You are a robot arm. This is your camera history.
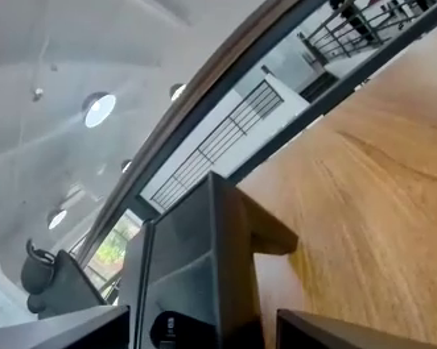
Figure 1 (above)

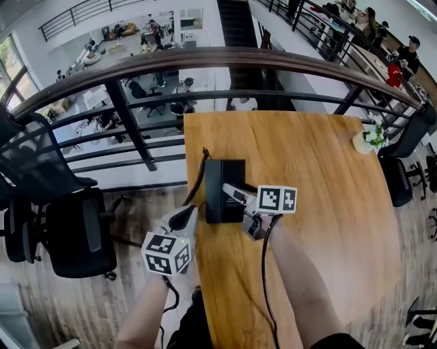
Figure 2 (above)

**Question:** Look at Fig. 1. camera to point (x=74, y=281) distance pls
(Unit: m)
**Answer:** 0.560 metres

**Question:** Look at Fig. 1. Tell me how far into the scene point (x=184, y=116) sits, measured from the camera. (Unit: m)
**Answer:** 0.430 metres

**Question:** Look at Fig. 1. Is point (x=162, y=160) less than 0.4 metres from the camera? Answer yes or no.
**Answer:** No

